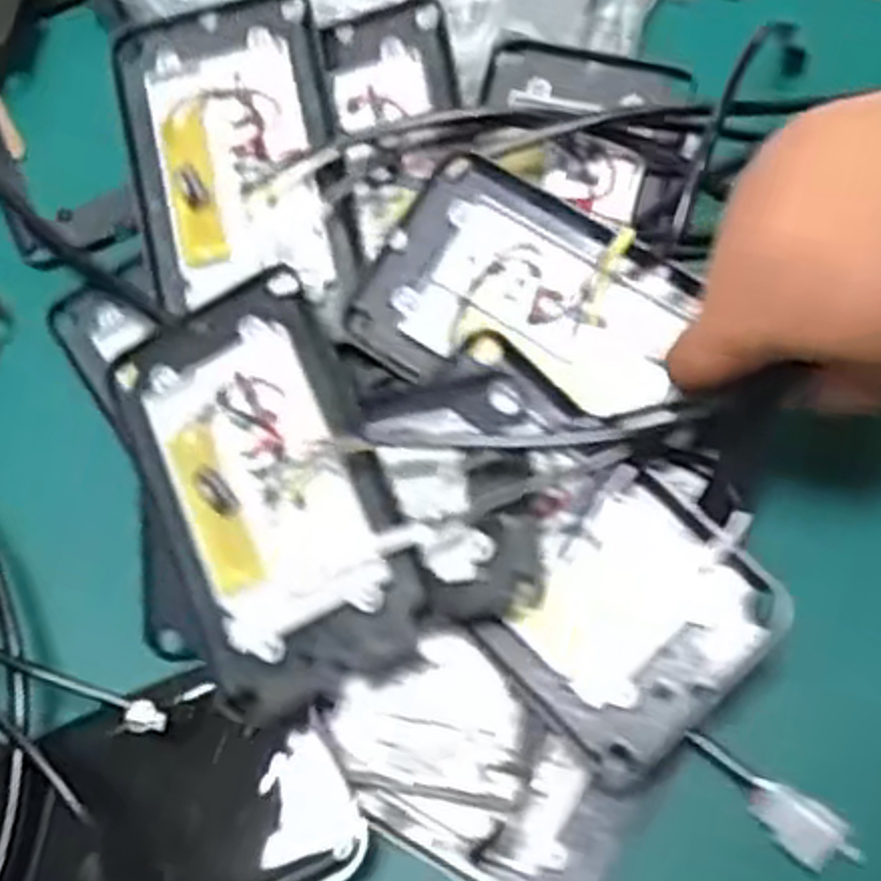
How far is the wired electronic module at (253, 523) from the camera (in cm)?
46.4
